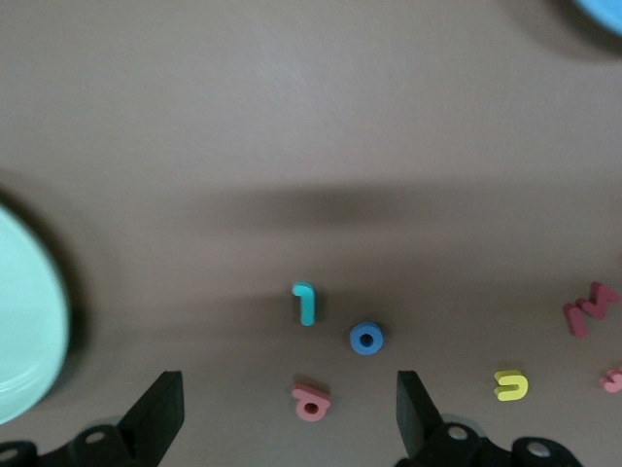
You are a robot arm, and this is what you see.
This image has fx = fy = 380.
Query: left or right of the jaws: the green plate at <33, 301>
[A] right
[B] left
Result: B
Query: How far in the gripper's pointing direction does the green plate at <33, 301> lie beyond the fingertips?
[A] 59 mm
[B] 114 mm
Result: B
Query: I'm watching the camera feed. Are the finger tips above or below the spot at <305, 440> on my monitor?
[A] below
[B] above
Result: B
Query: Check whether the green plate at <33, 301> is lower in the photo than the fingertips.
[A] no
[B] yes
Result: A
